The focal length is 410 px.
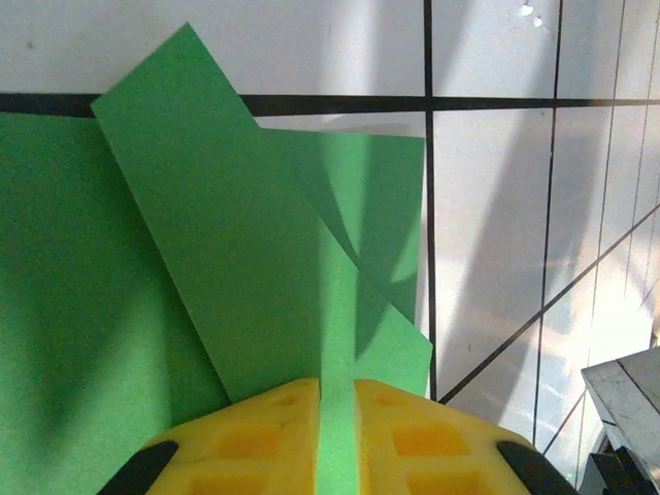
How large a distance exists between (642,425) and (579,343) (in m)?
0.197

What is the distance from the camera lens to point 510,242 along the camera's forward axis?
0.544 ft

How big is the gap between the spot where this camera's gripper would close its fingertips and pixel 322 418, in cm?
0.6

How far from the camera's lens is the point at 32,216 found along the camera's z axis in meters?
0.054

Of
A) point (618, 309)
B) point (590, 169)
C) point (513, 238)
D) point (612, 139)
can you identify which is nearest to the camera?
point (513, 238)

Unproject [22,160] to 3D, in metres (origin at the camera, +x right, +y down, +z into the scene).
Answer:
(-0.040, -0.012, 0.053)

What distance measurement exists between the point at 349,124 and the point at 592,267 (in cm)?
24.0

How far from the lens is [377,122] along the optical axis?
100 mm

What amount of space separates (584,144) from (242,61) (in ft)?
0.688

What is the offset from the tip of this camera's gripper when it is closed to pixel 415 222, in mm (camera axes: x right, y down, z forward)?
(22, -42, 18)

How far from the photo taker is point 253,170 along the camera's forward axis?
6.9cm

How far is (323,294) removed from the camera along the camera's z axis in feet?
0.281

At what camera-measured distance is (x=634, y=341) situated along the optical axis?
1.407ft

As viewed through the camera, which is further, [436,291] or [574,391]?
[574,391]

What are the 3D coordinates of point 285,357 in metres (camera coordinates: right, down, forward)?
(-0.009, 0.022, 0.083)

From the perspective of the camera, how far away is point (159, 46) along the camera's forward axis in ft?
0.202

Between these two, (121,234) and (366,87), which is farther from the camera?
(366,87)

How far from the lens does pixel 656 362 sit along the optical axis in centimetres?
10.5

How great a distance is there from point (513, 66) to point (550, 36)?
37 mm

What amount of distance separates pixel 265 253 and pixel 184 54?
3.5cm

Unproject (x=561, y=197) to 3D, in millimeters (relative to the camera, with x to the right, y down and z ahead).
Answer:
(116, -26, 201)

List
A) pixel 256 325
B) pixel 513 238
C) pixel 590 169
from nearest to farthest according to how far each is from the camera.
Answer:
pixel 256 325
pixel 513 238
pixel 590 169

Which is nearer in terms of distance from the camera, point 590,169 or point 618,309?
point 590,169

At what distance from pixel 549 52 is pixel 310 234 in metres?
0.150

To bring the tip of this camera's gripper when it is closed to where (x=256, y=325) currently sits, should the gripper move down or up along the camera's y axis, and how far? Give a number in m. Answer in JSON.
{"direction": "up", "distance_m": 0.020}

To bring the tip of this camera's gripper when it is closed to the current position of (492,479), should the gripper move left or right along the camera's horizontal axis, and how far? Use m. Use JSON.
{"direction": "right", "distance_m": 0.021}

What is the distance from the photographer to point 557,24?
168 mm
